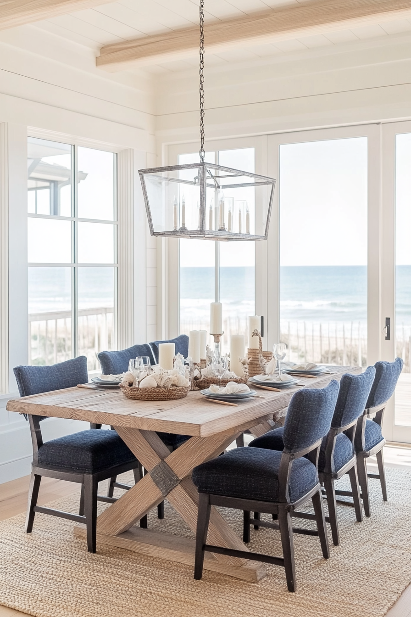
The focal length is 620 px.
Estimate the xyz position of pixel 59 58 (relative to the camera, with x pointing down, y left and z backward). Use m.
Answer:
(-1.76, 1.03, -4.39)

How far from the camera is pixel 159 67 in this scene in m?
5.14

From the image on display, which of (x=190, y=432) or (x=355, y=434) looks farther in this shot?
(x=355, y=434)

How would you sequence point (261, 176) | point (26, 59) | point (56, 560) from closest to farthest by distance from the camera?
point (56, 560)
point (261, 176)
point (26, 59)

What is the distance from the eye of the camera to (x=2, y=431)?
13.1 ft

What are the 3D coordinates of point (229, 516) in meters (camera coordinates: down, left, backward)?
(1.11, -0.13, -3.34)

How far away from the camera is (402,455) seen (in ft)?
14.7

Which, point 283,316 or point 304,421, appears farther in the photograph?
point 283,316

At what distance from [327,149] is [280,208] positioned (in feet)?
1.92

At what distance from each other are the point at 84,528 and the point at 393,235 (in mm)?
3019

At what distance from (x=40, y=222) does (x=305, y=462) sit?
268 cm

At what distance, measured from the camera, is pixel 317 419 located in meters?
2.50

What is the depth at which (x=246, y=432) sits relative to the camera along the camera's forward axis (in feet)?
12.8

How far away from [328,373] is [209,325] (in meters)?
2.02

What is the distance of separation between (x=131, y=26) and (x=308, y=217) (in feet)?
6.29

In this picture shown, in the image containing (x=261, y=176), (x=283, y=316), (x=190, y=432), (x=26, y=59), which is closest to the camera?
(x=190, y=432)

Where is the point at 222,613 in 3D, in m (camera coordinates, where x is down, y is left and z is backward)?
(1.14, -0.06, -2.34)

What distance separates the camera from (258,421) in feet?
9.25

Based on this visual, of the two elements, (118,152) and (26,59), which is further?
(118,152)

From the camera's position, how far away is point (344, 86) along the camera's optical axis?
4.64 m

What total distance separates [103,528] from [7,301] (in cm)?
175

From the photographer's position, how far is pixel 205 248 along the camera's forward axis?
5352mm

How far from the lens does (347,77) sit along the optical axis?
15.1 ft
